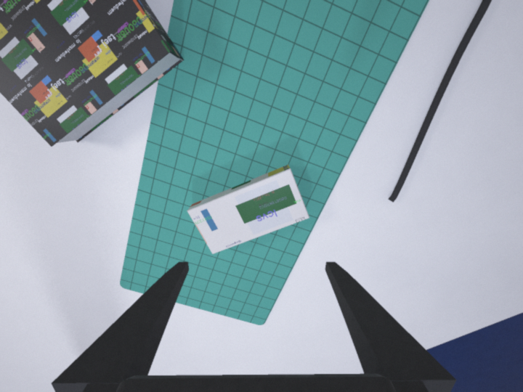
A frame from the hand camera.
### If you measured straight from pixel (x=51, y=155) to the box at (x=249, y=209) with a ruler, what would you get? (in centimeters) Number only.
21.9

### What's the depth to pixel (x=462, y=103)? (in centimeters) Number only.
22.0

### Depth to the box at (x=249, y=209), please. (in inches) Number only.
9.3

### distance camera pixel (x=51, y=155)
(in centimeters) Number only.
23.7

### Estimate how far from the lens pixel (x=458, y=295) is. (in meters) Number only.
0.304

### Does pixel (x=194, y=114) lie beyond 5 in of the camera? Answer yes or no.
Yes

